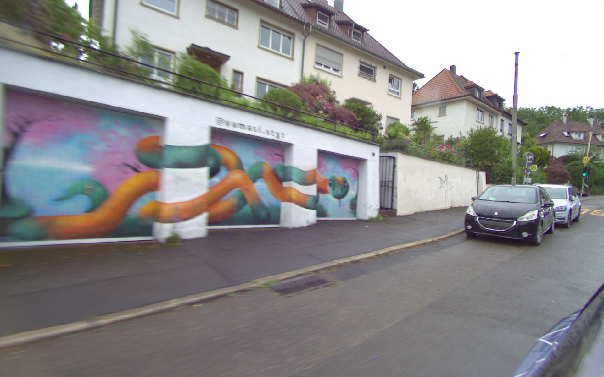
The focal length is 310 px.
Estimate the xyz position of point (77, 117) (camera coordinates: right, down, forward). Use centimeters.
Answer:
(-382, -113, 543)

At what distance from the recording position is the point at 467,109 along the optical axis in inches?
1153

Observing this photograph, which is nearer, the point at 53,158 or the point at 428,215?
the point at 53,158

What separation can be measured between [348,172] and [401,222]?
2.25m

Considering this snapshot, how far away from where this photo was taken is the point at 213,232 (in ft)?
22.2

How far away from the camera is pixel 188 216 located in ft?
20.5

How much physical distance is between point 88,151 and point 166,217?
1740 mm

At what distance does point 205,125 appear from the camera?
6.63 metres

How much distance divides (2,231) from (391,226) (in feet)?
27.8

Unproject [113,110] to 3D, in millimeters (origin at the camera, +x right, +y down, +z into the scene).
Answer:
(-3401, -1327, 5745)

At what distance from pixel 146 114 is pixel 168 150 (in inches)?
32.5

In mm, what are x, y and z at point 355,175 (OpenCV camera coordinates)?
(1918, -311, 10461)

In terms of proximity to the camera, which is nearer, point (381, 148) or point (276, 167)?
point (276, 167)

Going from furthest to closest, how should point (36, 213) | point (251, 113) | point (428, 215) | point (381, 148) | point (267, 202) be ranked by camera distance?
point (381, 148)
point (428, 215)
point (267, 202)
point (251, 113)
point (36, 213)

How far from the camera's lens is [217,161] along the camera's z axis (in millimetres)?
7140

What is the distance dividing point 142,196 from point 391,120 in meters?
19.4

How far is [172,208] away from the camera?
19.8 feet

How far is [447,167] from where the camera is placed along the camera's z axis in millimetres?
14488

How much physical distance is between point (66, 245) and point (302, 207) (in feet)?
16.7

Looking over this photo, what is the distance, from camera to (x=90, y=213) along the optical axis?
18.3ft

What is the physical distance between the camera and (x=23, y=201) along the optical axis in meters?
4.96

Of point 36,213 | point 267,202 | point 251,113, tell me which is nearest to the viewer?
point 36,213

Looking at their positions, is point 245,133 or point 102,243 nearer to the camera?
point 102,243
